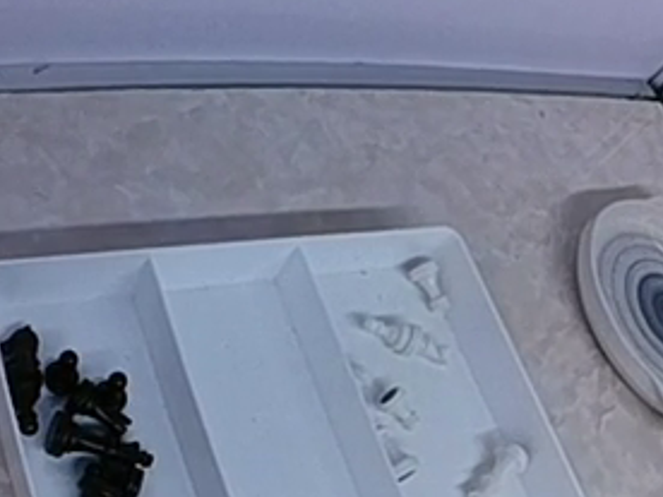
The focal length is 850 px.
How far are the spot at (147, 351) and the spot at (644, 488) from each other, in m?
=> ~0.312 meters
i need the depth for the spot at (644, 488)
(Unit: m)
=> Around 0.485 meters.
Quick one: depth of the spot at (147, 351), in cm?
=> Around 38.5 centimeters.
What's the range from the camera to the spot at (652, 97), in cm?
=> Looks like 84.0 centimeters.
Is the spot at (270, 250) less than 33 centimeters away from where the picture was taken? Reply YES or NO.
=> NO
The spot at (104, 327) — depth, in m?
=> The spot at (104, 327) sits about 0.381 meters away.
